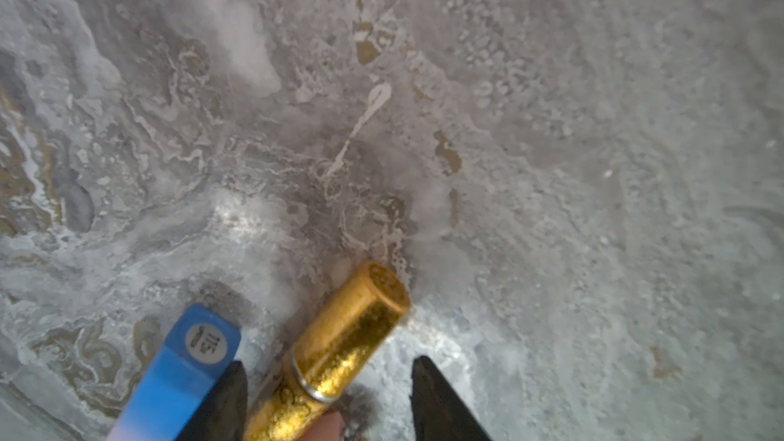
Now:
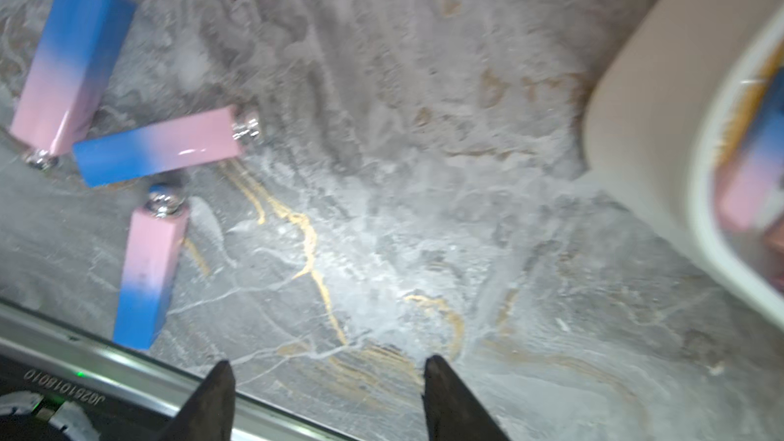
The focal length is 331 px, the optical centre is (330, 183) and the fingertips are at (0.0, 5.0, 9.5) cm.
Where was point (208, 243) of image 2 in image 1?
out of view
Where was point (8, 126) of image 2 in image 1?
[73, 424]
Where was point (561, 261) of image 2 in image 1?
out of view
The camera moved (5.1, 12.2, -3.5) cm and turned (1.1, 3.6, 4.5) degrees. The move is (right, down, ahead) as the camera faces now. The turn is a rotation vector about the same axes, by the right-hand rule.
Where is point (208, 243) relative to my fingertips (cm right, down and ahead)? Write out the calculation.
Match in image 1: out of view, so can't triangulate
Estimated depth: about 17.1 cm
Right of the camera: about -6.3 cm
Down from the camera: about 2.9 cm
From the fingertips = (right, down, depth) - fingertips = (-6.3, 2.9, 17.1) - (0.0, 5.0, 9.5) = (-6.3, -2.1, 7.6) cm
If I closed now, would that point be between the fingertips? no
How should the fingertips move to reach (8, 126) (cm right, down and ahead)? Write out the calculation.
Match in image 1: (73, 424)
Lens distortion: small
With the camera's turn undone = (73, 424) rotated by (-1.1, -3.6, -4.5) degrees = (55, 469)
Parallax in y = 469 - 126 = 343 px
Pixels from centre = 469 - 183 = 286 px
Depth = (focal length * move down - pixels from centre * move ahead) / parallax = (331 * 12.2 - 286 * (-3.5)) / 343 = (4038.2 - (-1001)) / 343 = 5039.2 / 343 = 14.7 cm
Right of the camera = (x - centre x) * depth / focal length = (8 - 330) * 14.7 / 331 = -14.3 cm
Down from the camera = (y - centre y) * depth / focal length = (126 - 183) * 14.7 / 331 = -2.5 cm
From the fingertips = (right, down, depth) - fingertips = (-14.3, -2.5, 14.7) - (0.0, 5.0, 9.5) = (-14.3, -7.5, 5.2) cm
If I closed now, would that point be between the fingertips? no
